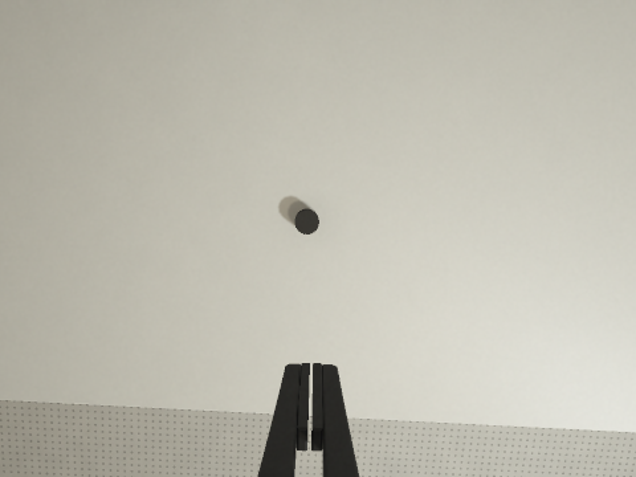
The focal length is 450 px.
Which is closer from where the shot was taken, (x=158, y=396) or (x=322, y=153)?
(x=322, y=153)

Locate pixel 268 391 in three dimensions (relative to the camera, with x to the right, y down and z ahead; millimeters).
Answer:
(-48, 146, 426)

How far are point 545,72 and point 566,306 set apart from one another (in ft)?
0.69

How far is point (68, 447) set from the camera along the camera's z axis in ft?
4.12

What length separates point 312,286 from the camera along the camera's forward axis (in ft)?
1.34

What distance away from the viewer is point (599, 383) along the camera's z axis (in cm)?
43.1

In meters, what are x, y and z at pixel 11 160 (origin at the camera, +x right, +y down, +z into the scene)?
(-0.265, -0.067, 0.383)

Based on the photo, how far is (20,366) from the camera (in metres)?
0.42

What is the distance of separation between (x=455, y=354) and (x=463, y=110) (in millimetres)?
223

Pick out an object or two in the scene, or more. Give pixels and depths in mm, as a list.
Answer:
- cap [306, 221]: 384 mm

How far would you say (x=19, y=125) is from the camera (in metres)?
0.38

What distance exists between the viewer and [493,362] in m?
0.42

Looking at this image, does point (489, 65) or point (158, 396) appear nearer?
point (489, 65)

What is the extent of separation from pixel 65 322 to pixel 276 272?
201mm

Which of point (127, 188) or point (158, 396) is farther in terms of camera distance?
point (158, 396)

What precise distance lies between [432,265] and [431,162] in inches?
3.67

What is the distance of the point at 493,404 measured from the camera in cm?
43.3

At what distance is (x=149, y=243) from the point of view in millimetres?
398
